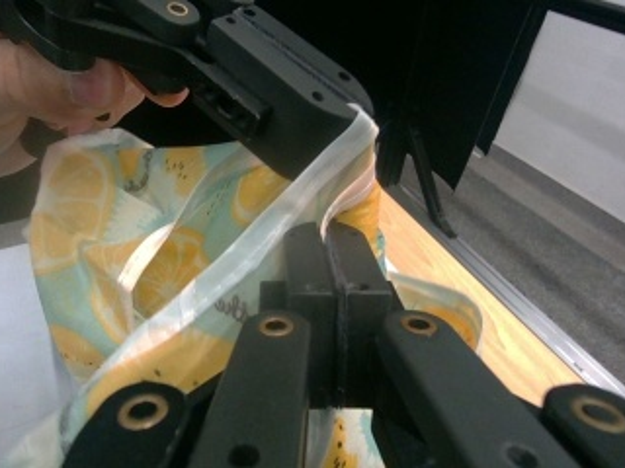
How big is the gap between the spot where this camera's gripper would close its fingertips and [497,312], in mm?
481

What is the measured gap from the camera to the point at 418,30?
52.62 inches

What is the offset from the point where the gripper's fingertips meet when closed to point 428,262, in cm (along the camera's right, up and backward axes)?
(15.5, -3.2, -47.4)

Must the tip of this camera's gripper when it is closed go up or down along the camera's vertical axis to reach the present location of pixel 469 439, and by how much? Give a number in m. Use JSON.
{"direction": "down", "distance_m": 0.017}

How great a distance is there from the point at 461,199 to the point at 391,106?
0.470 meters

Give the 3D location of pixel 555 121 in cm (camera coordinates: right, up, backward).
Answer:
(88.7, 41.2, -161.1)

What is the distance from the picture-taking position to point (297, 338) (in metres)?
0.067

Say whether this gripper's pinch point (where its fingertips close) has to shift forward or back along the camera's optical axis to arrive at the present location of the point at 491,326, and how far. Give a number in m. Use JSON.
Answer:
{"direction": "forward", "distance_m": 0.403}

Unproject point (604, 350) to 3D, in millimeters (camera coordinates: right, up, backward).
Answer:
(814, -325, -1240)

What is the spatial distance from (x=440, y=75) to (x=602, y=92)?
562mm

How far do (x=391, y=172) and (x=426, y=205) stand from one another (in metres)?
0.230

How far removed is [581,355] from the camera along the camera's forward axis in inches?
47.54

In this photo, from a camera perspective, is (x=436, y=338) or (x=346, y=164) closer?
(x=436, y=338)

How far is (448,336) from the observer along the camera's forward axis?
2.76 inches

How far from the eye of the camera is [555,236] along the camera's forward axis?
1.560 metres

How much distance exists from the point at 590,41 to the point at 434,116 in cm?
55.6

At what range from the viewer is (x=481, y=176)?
5.896 ft

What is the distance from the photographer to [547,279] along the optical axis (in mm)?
1415

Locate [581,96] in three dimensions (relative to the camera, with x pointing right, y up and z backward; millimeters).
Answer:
(915, 471, -1509)

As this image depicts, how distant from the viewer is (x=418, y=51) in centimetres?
139.3

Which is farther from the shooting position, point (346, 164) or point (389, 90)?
point (389, 90)

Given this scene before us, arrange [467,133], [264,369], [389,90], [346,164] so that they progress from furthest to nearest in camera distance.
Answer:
[389,90]
[467,133]
[346,164]
[264,369]

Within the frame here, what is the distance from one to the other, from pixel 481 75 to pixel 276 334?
1310 millimetres

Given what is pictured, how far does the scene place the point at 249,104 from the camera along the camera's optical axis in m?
0.098

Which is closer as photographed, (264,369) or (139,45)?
(264,369)

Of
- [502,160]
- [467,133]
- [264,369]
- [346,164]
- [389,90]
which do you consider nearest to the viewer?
[264,369]

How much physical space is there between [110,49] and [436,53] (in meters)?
1.404
